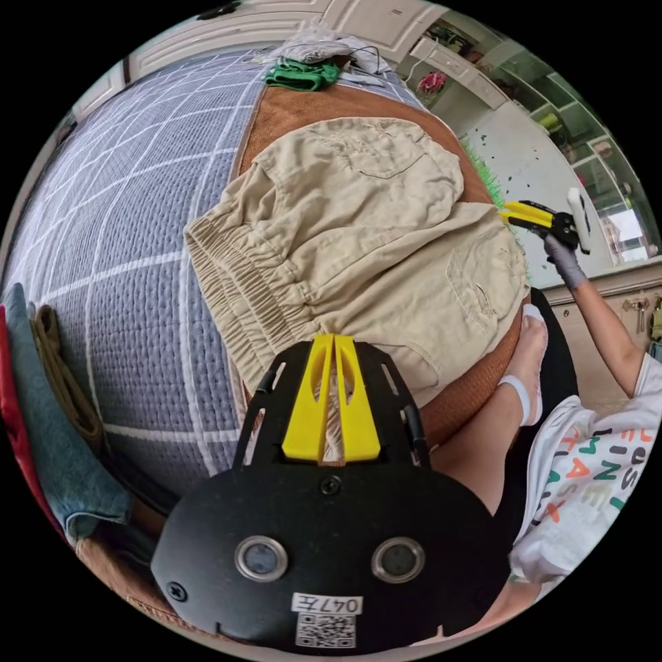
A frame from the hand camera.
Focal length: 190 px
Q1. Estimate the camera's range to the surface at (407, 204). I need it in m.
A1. 0.36m

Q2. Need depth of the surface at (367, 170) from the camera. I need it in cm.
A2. 36cm

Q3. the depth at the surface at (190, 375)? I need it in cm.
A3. 26cm

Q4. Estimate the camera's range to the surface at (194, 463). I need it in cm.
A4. 24cm

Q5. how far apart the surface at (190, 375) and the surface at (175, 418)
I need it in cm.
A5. 8cm

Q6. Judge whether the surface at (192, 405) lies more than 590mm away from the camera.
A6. No

